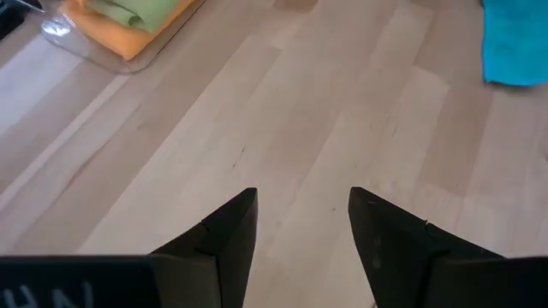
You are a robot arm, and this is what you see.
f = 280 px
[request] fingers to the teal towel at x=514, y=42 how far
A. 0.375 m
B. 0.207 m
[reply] A
